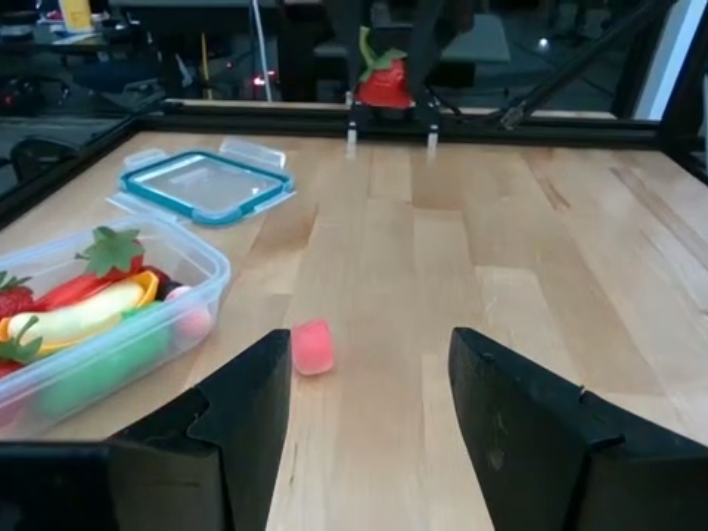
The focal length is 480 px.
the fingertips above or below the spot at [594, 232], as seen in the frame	below
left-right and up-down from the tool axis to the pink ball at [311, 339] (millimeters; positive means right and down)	(-18, 79)
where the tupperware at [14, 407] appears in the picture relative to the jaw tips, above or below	below
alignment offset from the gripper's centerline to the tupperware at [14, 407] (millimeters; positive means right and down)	(-158, 83)
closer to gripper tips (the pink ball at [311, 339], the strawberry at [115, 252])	pink ball
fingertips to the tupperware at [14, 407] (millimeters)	200
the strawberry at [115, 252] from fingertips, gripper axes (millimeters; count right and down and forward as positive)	(-142, 36, 188)
